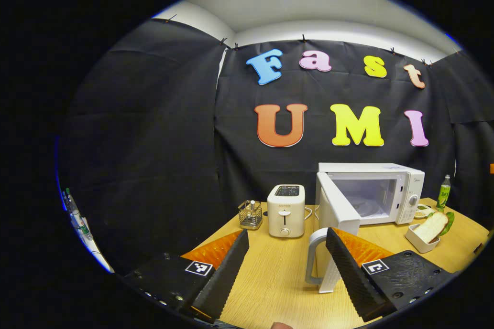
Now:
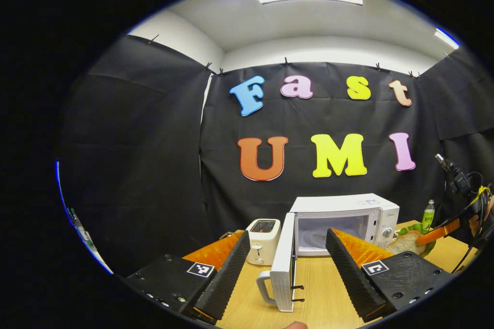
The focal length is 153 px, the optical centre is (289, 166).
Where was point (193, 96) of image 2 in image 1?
[208, 67]
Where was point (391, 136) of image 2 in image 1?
[406, 113]
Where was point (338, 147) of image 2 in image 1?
[357, 117]
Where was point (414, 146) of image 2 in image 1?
[428, 125]
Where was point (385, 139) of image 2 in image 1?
[400, 115]
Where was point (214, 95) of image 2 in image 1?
[229, 66]
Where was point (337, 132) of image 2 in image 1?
[355, 103]
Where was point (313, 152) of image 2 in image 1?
[333, 120]
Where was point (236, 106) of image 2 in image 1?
[253, 76]
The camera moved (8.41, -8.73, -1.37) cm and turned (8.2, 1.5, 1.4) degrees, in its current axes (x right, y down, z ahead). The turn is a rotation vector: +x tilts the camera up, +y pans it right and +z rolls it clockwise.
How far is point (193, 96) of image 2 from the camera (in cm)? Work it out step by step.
Match in image 1: (208, 67)
Lens distortion: too large to triangulate
Depth by eye ≈ 77.7 cm
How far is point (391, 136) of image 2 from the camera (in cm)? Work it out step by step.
Match in image 1: (406, 113)
Lens distortion: too large to triangulate
Depth by eye ≈ 83.4 cm
